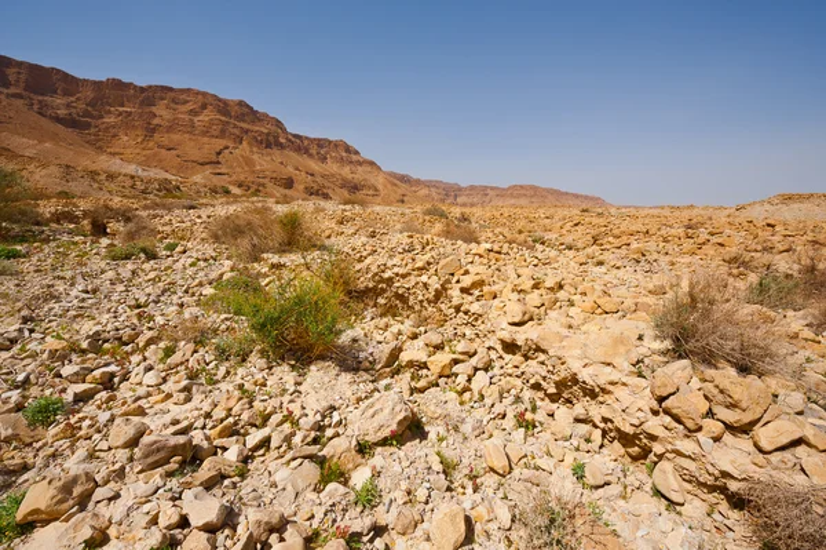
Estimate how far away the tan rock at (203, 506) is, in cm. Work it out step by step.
Edges: (182, 509), (230, 509)
True span ≈ 30.7 cm
Span in pixels = 230 - 182 = 48 px
Focal length ≈ 330 px
Distance from the camera = focal length × true span / span in pixels = 330 × 30.7 / 48 = 211.1 cm
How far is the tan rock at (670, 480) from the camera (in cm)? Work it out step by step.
Edges: (657, 463), (682, 505)
True span ≈ 36.1 cm
Span in pixels = √((682 - 657)² + (505 - 463)²) = 49 px
Distance from the camera = focal length × true span / span in pixels = 330 × 36.1 / 49 = 243.1 cm
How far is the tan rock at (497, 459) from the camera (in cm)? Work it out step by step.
Edges: (488, 439), (503, 476)
True span ≈ 33.4 cm
Span in pixels = √((503 - 488)² + (476 - 439)²) = 40 px
Distance from the camera = focal length × true span / span in pixels = 330 × 33.4 / 40 = 275.6 cm
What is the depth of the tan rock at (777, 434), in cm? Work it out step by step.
Edges: (753, 444), (799, 425)
True span ≈ 33.6 cm
Span in pixels = √((799 - 753)² + (444 - 425)²) = 50 px
Distance from the camera = focal length × true span / span in pixels = 330 × 33.6 / 50 = 221.8 cm
